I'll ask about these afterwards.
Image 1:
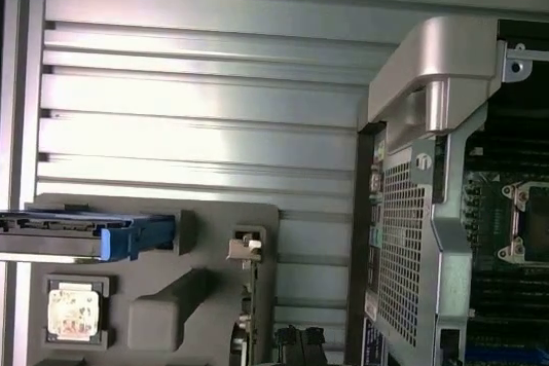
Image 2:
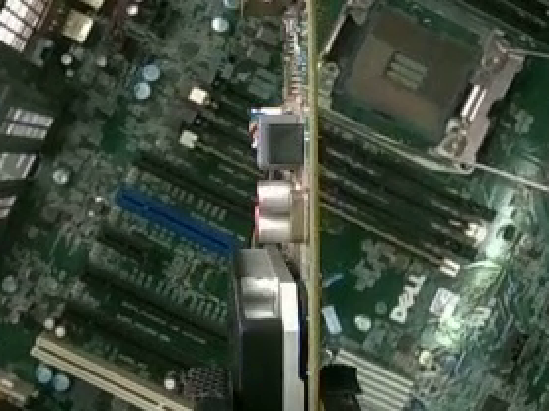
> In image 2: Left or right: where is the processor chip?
right
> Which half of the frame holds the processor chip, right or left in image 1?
left
